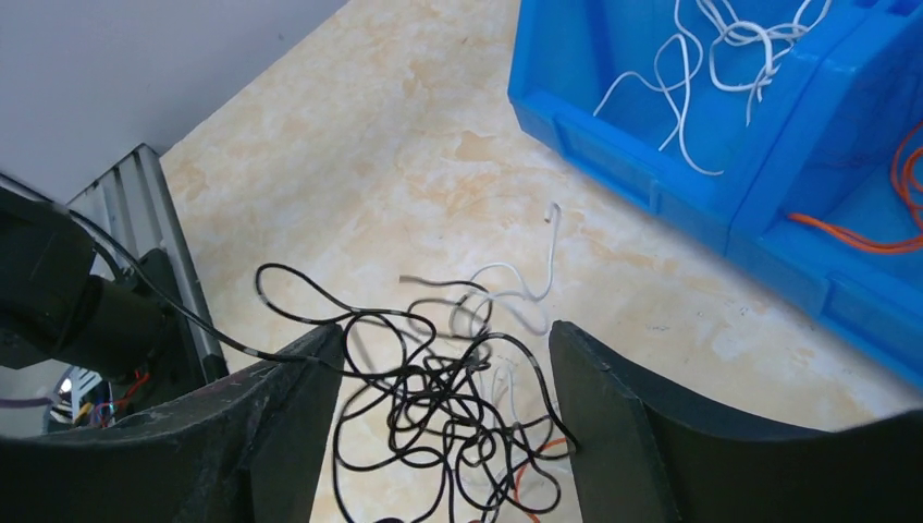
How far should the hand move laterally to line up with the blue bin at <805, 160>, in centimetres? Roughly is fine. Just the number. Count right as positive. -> +13
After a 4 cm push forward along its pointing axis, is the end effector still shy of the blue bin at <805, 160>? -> yes
